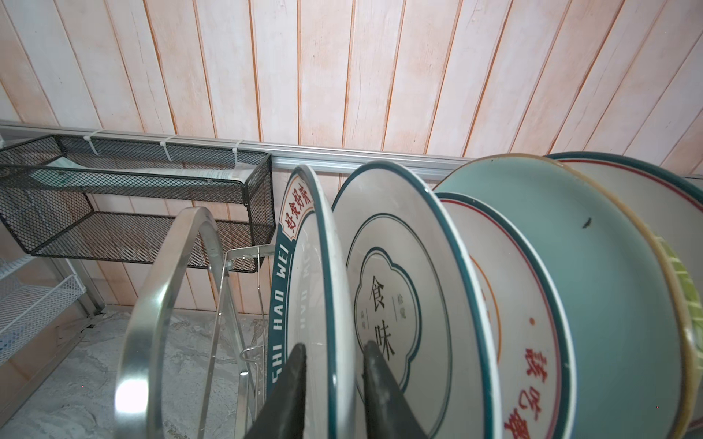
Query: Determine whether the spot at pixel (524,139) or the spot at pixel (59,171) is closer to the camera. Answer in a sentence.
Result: Between the spot at pixel (524,139) and the spot at pixel (59,171), the one more in the foreground is the spot at pixel (59,171).
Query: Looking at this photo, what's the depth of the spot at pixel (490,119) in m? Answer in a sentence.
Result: The z-distance from the camera to the spot at pixel (490,119) is 0.396 m.
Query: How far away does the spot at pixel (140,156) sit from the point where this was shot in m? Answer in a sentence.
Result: From where the picture was taken, the spot at pixel (140,156) is about 0.385 m away.
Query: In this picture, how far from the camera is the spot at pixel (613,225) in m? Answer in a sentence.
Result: The camera is separated from the spot at pixel (613,225) by 0.118 m.
